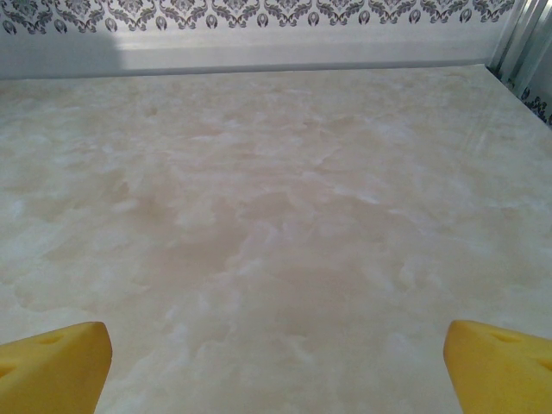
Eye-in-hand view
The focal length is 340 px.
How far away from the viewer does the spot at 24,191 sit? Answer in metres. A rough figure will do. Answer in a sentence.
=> The estimated depth of the spot at 24,191 from the camera is 0.26 m.
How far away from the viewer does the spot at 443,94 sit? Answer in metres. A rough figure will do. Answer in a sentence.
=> The estimated depth of the spot at 443,94 from the camera is 0.35 m.
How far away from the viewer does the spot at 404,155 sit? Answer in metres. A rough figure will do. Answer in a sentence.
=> The estimated depth of the spot at 404,155 from the camera is 0.28 m.
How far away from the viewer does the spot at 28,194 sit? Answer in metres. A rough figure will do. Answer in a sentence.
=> The estimated depth of the spot at 28,194 from the camera is 0.26 m.
